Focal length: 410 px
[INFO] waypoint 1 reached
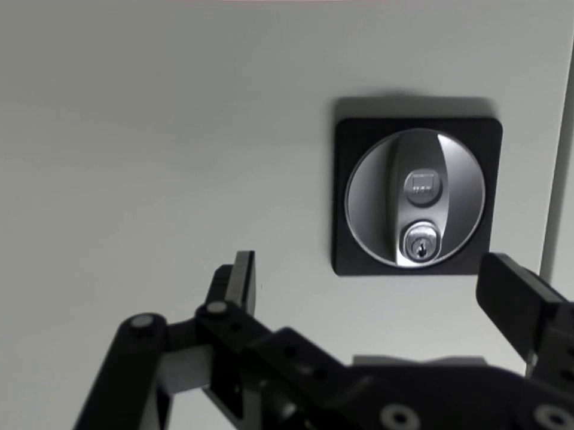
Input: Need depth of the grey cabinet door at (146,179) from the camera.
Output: roughly 21.5 cm
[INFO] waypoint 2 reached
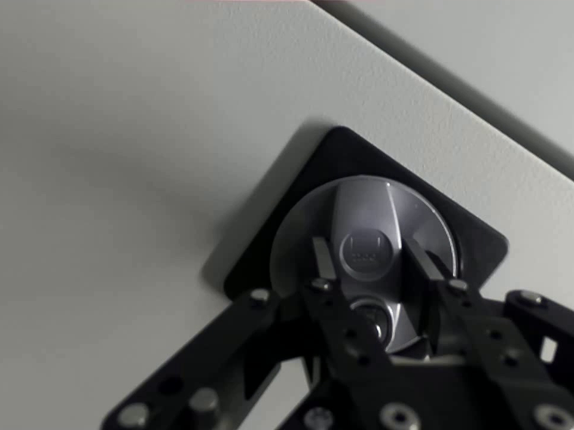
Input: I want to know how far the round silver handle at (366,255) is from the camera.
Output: roughly 16.1 cm
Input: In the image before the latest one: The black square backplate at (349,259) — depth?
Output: roughly 22.5 cm
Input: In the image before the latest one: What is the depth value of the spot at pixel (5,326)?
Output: roughly 23.1 cm
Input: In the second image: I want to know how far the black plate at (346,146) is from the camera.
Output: roughly 16.1 cm
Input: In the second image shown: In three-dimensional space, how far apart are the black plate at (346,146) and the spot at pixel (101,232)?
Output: roughly 10.9 cm
